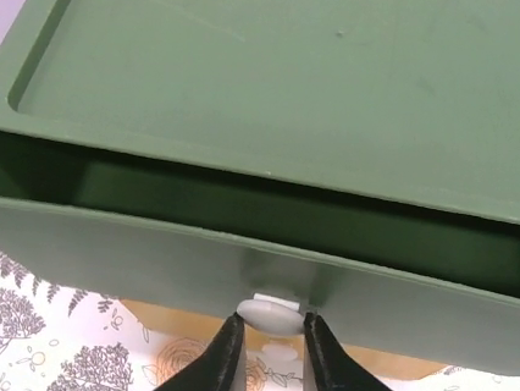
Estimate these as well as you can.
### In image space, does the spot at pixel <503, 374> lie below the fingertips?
Yes.

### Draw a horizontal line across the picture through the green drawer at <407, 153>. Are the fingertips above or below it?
In the picture, the fingertips are below the green drawer at <407, 153>.

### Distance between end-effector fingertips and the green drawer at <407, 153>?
Close to 6.4 cm.

